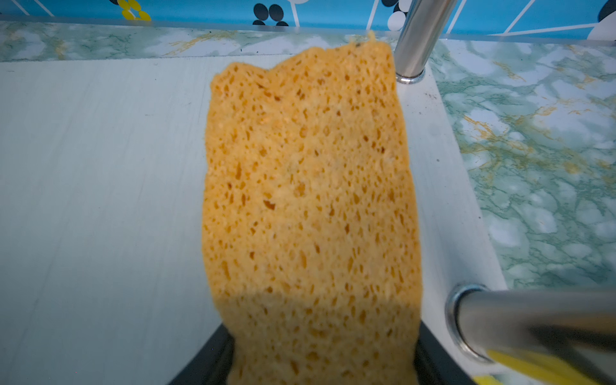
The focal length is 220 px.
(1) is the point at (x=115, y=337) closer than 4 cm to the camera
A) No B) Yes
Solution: A
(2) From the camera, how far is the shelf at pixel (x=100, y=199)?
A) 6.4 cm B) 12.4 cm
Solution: B
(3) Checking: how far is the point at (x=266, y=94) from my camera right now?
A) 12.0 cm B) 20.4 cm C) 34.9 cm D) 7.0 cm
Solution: D
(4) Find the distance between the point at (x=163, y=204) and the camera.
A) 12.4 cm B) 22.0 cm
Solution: A
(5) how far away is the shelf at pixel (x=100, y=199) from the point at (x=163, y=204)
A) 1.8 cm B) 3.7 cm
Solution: B
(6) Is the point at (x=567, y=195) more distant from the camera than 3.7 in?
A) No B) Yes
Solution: B
